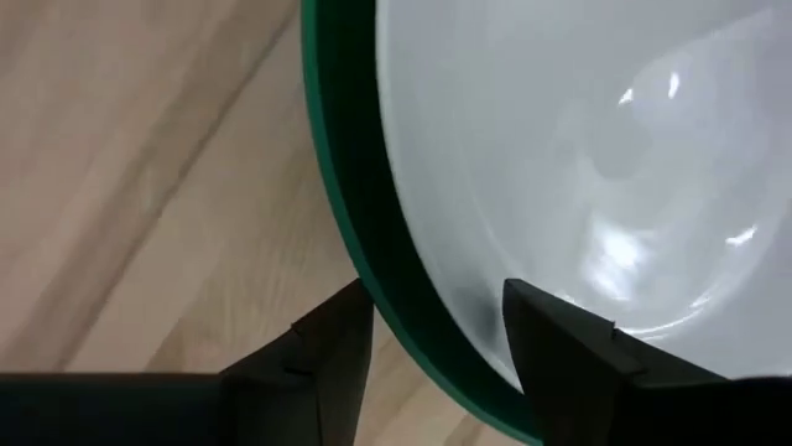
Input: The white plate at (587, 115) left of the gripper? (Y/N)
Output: N
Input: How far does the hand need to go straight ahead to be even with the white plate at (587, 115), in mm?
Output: 68
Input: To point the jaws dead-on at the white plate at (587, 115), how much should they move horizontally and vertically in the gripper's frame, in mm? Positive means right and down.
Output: (64, -43)
